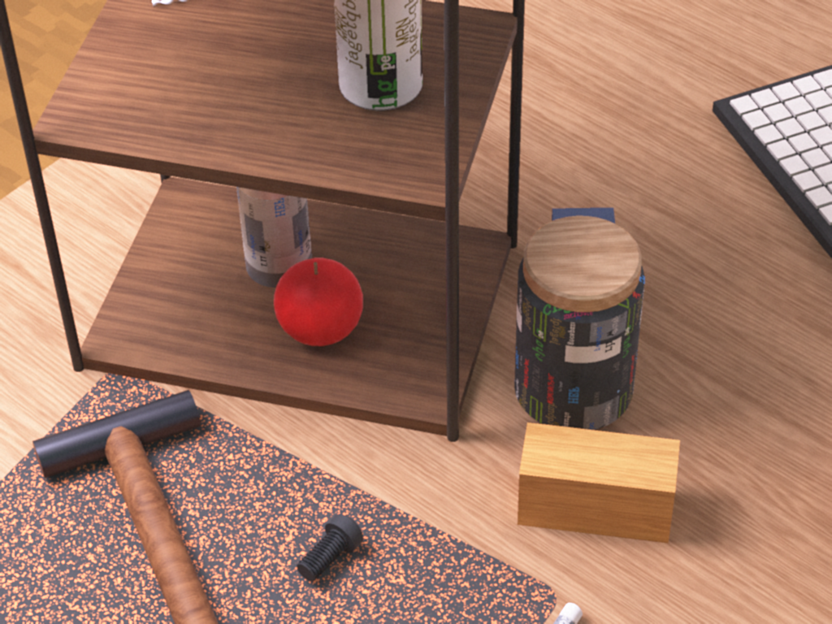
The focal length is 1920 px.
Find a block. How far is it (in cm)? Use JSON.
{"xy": [597, 483], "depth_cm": 121.5}
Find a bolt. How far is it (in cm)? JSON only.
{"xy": [331, 546], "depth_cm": 122.9}
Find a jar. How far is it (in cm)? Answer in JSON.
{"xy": [578, 322], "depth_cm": 122.4}
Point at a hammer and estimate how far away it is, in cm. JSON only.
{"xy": [140, 489], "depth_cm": 125.3}
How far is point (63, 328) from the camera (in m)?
1.39
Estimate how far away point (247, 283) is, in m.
1.40
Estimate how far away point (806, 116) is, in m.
1.50
